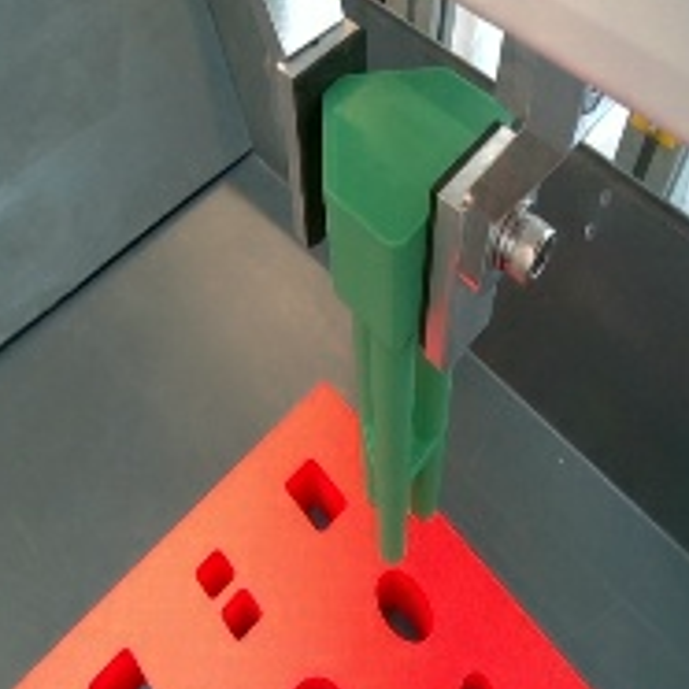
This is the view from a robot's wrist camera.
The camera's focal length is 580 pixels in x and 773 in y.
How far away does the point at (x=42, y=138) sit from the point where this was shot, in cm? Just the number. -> 47.6
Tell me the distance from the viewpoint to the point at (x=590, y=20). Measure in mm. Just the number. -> 69
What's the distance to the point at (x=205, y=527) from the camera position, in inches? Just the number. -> 13.6
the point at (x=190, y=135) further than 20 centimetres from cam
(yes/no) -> yes
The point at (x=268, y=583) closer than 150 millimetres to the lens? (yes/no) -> no
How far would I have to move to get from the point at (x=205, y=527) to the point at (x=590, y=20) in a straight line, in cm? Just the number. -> 31.9
